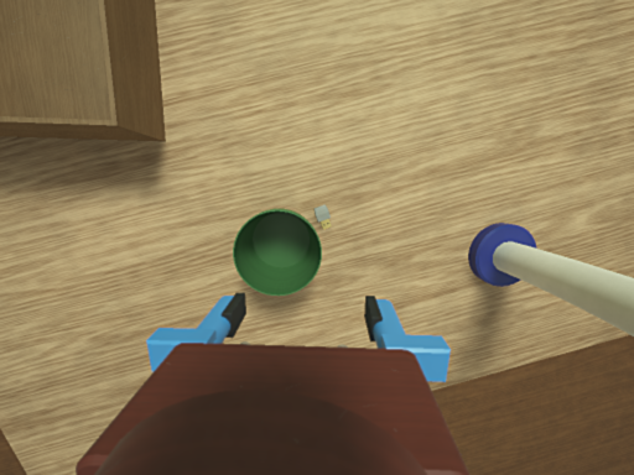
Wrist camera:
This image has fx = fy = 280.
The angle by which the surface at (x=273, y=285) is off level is 86°.
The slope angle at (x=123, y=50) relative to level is 90°.
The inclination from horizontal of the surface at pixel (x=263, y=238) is 0°.
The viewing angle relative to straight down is 12°.
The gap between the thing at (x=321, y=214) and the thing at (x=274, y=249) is 14 mm.
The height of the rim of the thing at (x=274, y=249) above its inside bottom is 75 mm.
